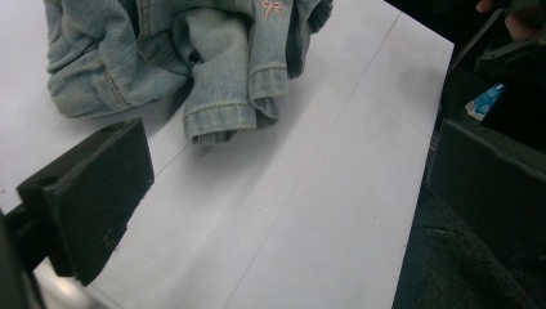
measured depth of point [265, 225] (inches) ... 8.3
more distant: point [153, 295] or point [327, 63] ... point [327, 63]
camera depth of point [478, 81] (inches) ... 36.2
